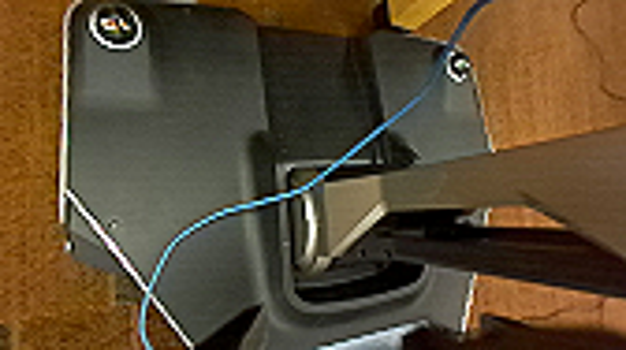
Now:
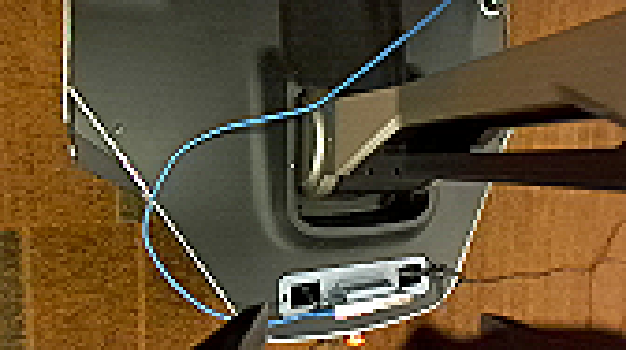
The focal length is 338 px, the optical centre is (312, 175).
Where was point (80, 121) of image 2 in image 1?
[76, 221]
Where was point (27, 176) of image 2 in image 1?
[20, 266]
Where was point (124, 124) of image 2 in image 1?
[120, 220]
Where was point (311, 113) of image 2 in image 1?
[301, 195]
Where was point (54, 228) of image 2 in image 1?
[46, 318]
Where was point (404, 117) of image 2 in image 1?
[388, 203]
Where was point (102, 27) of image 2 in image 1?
[98, 130]
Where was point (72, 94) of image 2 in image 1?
[69, 195]
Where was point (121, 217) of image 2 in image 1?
[115, 300]
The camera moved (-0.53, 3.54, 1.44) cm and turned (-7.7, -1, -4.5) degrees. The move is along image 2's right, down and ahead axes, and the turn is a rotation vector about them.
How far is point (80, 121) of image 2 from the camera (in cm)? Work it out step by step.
In image 1: (76, 221)
Lens distortion: small
Corrected for the turn = (76, 221) rotated by (7.7, 1, 4.5) degrees = (85, 157)
Disparity in y = 157 - 121 = 36 px
Pixels from centre = 157 - 175 = -18 px
Depth = (focal length * move down - pixels from centre * move ahead) / disparity = (338 * 3.54 - (-18) * 1.44) / 36 = (1196.52 - (-25.92)) / 36 = 1222.44 / 36 = 34.0 cm
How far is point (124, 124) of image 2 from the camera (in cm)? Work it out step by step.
In image 1: (120, 220)
Lens distortion: small
Corrected for the turn = (120, 220) rotated by (7.7, 1, 4.5) degrees = (128, 159)
Disparity in y = 159 - 124 = 35 px
Pixels from centre = 159 - 175 = -16 px
Depth = (focal length * move down - pixels from centre * move ahead) / disparity = (338 * 3.54 - (-16) * 1.44) / 35 = (1196.52 - (-23.04)) / 35 = 1219.56 / 35 = 34.8 cm
